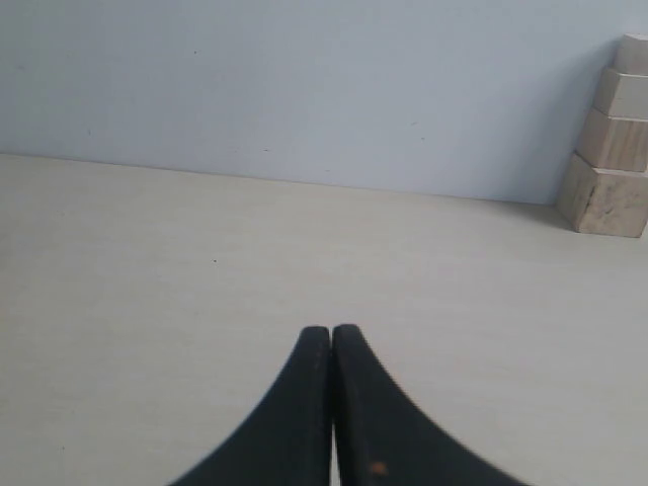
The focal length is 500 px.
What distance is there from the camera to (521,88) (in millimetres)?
592

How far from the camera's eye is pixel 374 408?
0.263ft

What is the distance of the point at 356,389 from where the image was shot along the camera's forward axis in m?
0.086

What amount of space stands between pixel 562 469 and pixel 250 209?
415mm

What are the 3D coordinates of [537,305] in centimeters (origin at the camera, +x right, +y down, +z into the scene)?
(19.9, 7.6, 46.6)

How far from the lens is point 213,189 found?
2.121 feet

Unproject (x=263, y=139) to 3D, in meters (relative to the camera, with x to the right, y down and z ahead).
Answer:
(-0.077, -0.110, 0.656)

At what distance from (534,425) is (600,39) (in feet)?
1.430

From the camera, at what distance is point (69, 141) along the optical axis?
690mm

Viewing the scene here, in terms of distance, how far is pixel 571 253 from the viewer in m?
0.556

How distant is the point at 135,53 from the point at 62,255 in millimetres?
272

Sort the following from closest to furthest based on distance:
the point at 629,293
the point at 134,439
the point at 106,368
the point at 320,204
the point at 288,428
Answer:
the point at 288,428, the point at 134,439, the point at 106,368, the point at 629,293, the point at 320,204

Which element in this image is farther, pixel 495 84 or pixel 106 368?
pixel 495 84

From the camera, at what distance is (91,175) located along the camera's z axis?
0.661 metres

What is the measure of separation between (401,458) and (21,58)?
73.2 cm

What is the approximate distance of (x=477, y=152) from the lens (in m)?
0.636

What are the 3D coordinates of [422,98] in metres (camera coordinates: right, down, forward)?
(0.122, -0.151, 0.608)

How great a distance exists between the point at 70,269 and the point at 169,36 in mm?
302

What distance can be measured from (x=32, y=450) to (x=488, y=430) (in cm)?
29.1

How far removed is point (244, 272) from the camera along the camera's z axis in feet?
1.603

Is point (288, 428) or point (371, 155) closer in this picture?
point (288, 428)

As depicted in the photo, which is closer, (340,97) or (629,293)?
(629,293)

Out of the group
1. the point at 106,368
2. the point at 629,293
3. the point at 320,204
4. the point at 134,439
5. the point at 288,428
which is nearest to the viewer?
the point at 288,428
